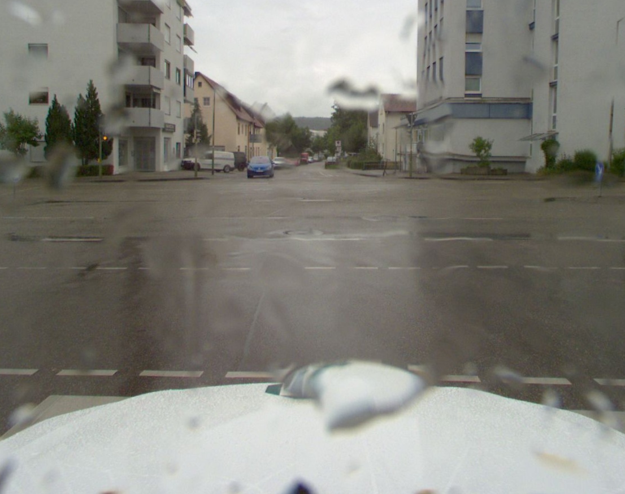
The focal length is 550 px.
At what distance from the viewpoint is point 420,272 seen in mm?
8702

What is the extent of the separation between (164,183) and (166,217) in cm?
1302

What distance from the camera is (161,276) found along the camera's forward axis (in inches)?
331

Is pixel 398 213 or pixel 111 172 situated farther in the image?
pixel 111 172

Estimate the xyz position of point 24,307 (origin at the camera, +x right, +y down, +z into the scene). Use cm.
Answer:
(-346, 69, 666)

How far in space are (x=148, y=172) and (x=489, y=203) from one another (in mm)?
25797

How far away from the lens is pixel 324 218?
15508mm

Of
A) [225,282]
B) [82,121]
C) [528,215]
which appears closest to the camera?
[225,282]

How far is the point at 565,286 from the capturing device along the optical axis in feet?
24.5

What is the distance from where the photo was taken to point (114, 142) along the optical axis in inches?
1373

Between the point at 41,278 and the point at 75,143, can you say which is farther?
the point at 75,143

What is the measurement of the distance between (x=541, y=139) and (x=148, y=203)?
1002 inches

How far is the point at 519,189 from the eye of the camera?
2384cm

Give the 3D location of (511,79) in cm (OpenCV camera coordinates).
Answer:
(1331, -1109, 3577)

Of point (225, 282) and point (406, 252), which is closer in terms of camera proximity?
point (225, 282)

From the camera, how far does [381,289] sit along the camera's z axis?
292 inches

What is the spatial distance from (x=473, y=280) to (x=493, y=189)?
16.9 m

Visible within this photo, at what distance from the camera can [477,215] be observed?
1619 cm

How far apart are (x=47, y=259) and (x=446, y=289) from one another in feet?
24.1

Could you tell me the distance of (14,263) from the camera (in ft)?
32.5

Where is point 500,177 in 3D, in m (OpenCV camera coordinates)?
(10.33, -3.86, 30.11)

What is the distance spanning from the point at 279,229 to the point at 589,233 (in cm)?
746

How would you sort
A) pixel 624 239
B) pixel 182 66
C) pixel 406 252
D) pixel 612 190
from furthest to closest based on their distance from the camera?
pixel 182 66 → pixel 612 190 → pixel 624 239 → pixel 406 252
